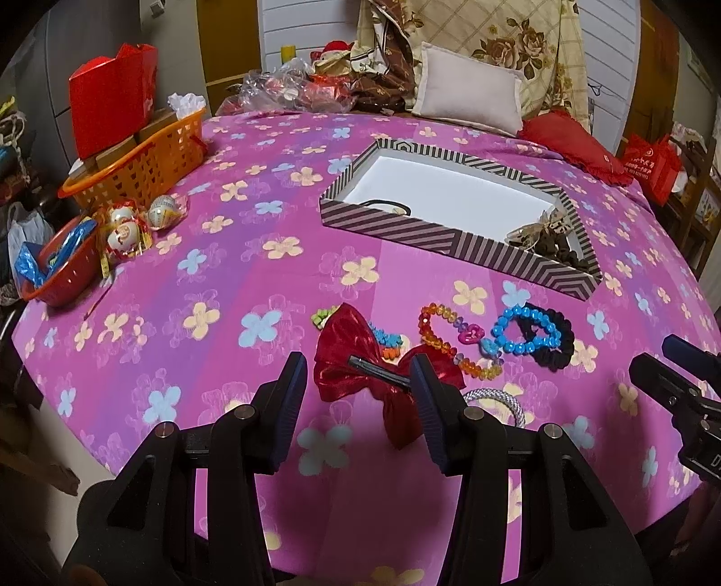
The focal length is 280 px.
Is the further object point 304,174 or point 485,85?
point 485,85

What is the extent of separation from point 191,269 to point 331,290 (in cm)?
16.4

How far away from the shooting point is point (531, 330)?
210mm

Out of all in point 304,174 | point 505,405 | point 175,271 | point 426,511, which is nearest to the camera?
point 426,511

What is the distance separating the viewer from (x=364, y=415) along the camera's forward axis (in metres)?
0.178

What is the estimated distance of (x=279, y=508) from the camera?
134 mm

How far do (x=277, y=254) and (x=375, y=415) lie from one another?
0.620ft

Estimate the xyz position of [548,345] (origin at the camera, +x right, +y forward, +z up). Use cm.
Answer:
(16.5, 19.5, -4.3)

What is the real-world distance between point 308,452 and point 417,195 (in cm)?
32.9

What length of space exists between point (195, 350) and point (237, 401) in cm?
6.5

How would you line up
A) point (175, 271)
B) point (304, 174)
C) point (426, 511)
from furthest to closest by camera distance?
point (304, 174) → point (175, 271) → point (426, 511)

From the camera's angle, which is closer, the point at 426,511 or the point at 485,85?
the point at 426,511

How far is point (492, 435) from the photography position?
65 millimetres

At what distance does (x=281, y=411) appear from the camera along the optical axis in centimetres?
8.1

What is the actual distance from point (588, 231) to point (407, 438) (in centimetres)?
44.1

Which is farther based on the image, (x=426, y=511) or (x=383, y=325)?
(x=383, y=325)

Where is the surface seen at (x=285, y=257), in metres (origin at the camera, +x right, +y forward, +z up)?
(-0.073, 0.278, 0.038)

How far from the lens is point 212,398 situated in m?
0.181

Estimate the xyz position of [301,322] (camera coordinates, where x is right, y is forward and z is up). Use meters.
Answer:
(-0.046, 0.228, -0.023)

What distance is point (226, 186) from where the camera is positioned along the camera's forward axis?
361mm

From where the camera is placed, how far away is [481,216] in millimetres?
329

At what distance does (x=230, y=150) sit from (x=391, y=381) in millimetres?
574

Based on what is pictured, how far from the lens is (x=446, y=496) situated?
138 millimetres
